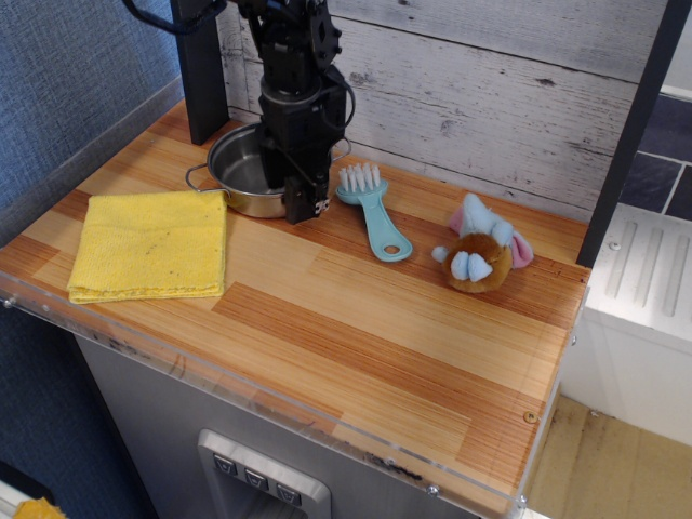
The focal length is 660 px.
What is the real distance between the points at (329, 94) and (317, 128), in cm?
2.7
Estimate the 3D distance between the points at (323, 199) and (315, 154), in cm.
3.2
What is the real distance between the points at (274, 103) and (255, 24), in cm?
4.9
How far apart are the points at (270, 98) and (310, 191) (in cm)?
7.1
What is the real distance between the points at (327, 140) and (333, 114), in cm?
2.2
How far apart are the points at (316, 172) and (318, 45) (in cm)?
8.6
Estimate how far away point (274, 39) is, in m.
0.397
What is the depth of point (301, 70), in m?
0.401
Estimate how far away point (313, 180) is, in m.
0.437
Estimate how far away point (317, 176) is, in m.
0.439
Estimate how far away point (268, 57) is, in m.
0.403
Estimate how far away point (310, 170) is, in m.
0.442
